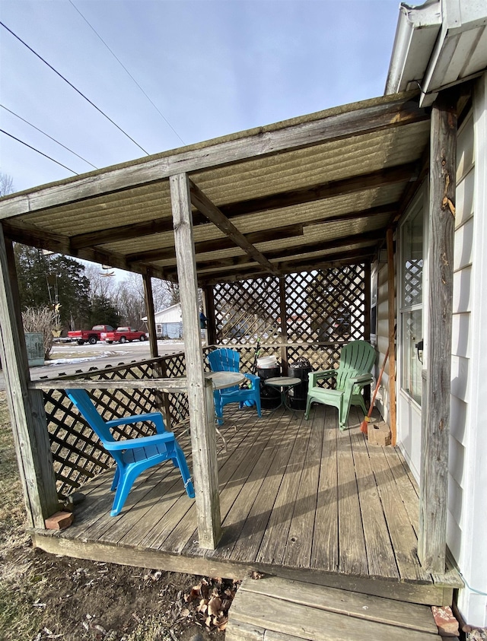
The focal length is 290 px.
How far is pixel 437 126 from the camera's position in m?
1.16

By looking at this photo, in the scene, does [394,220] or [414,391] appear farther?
[394,220]

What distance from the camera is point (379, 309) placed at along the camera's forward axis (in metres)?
3.48

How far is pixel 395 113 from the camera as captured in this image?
3.94 feet

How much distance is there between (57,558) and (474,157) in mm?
3129

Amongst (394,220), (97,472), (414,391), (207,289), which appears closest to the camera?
(414,391)

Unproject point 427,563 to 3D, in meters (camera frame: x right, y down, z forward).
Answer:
(0.80, 1.05, 1.27)

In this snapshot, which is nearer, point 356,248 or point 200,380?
point 200,380

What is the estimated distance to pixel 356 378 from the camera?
304 centimetres

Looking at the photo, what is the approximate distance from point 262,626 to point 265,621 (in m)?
0.02

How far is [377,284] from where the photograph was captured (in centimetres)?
369

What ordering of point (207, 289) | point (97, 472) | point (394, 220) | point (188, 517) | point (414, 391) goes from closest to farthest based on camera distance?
point (188, 517) → point (414, 391) → point (394, 220) → point (97, 472) → point (207, 289)

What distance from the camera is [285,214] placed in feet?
7.74

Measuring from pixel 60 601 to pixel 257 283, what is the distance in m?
4.00

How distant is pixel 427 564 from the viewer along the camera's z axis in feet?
4.18

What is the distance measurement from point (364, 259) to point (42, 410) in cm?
401

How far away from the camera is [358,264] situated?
4172 mm

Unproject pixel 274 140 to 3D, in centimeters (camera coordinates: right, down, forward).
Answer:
(14, -81, 131)

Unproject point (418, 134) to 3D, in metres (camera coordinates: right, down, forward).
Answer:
(0.86, -0.91, 1.43)

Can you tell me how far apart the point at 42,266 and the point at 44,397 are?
68.0 ft

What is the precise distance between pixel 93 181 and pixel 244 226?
1.26m

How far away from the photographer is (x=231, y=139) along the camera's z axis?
4.47 feet
